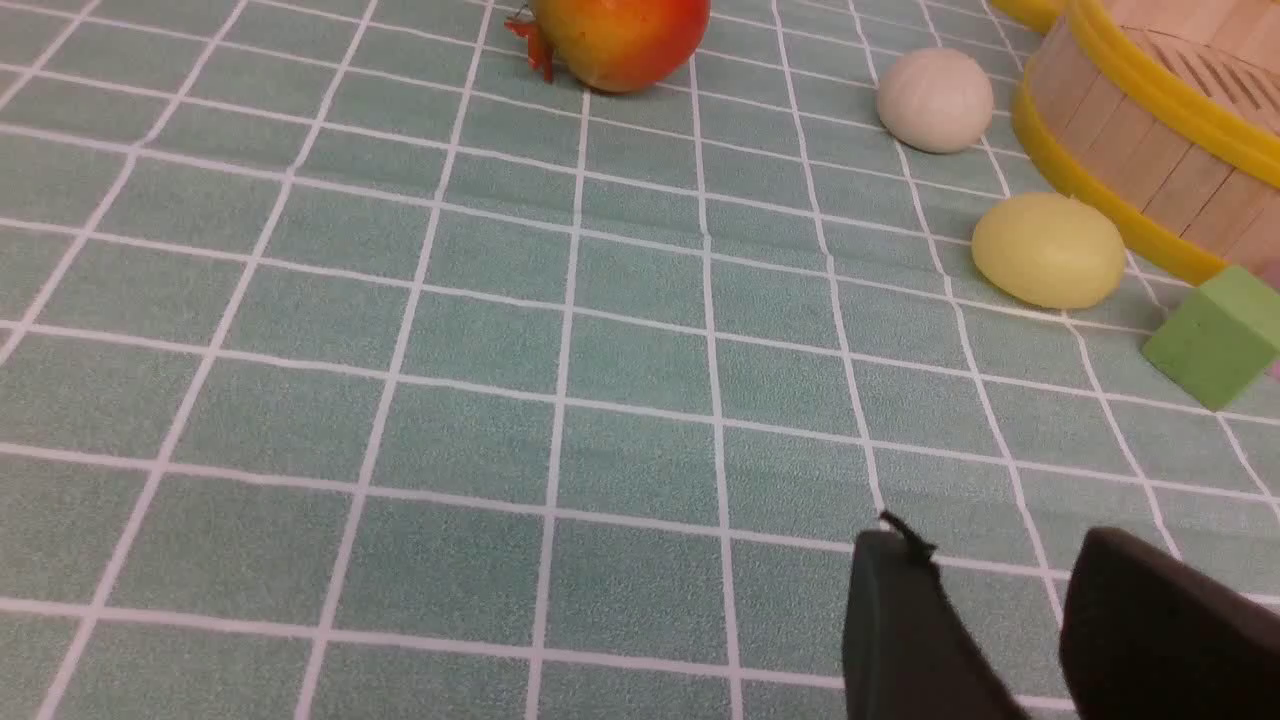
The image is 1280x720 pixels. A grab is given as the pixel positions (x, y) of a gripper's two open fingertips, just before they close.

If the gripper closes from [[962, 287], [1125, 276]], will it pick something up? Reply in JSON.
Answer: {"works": true}

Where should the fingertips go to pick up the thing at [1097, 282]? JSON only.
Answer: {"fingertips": [[944, 234], [1131, 304]]}

